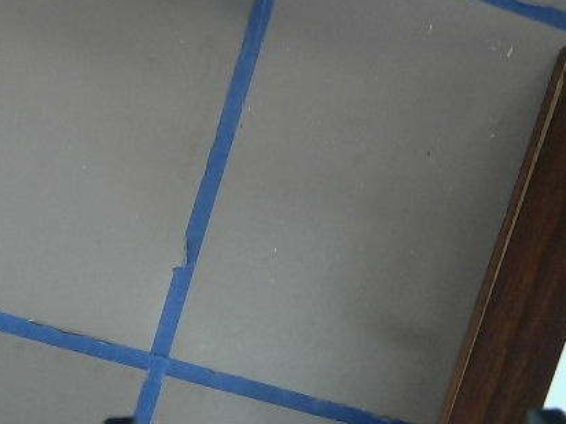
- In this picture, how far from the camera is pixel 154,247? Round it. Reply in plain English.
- Pixel 154,247 is at a depth of 34 cm.
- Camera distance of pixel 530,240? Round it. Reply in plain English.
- Pixel 530,240 has a depth from the camera of 32 cm.
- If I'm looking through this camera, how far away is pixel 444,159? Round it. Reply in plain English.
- The camera sees pixel 444,159 at a depth of 35 cm.
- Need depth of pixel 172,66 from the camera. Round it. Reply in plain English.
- Pixel 172,66 sits 33 cm from the camera.
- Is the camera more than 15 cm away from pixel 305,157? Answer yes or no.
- Yes
